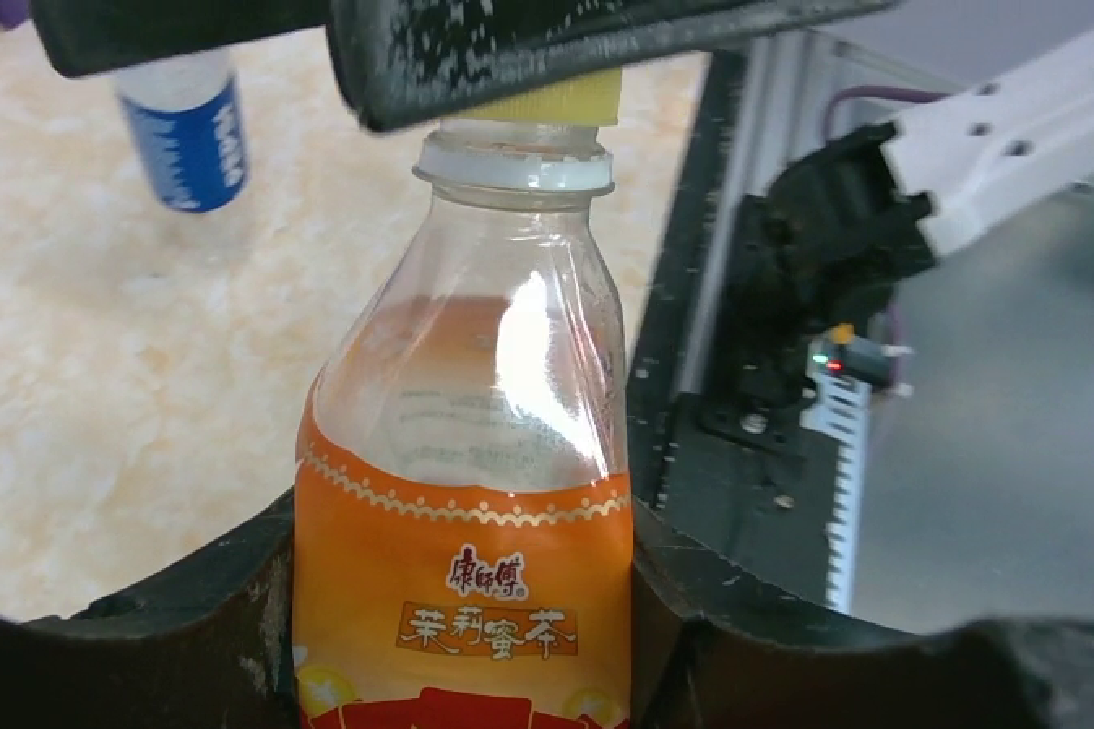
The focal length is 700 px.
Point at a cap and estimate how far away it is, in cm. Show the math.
Position in the image: (567, 103)
Edge pixels: (478, 119), (619, 96)
Span in the image = sqrt((619 - 478)^2 + (119 - 96)^2) = 143 px
True span: about 2.0 cm
Depth = focal length * true span / span in the image = 700 * 2.0 / 143 = 9.8 cm
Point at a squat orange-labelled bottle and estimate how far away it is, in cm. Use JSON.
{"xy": [476, 487], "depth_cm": 9.1}
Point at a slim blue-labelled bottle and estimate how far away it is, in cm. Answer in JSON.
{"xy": [190, 138], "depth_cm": 33.6}
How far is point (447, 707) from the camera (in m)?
0.09
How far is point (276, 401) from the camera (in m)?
0.42
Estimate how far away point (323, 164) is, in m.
0.49
